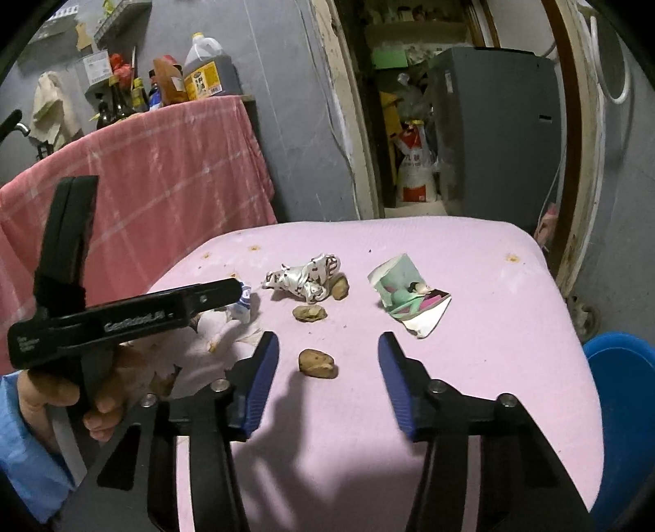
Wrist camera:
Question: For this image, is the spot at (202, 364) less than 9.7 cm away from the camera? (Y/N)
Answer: N

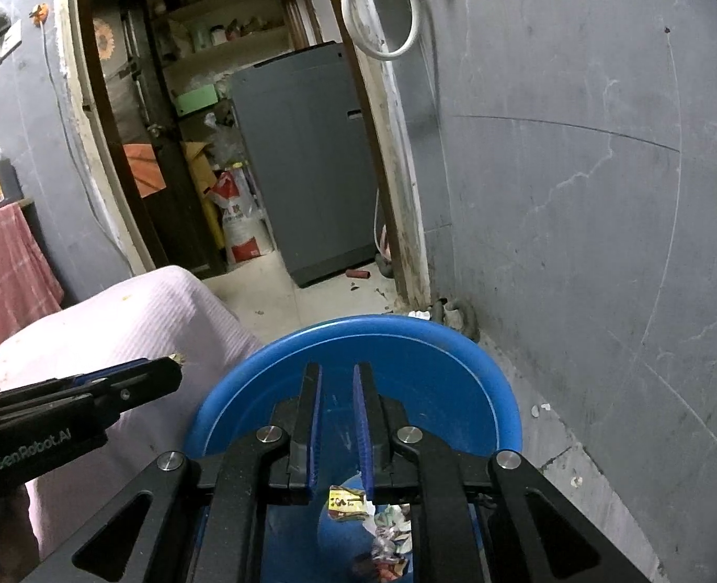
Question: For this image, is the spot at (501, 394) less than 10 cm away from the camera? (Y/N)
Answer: N

